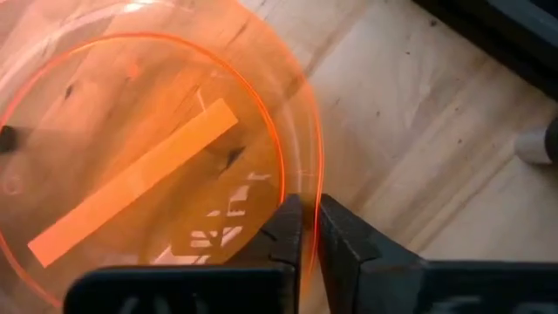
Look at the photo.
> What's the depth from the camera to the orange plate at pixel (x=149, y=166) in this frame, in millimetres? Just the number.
125
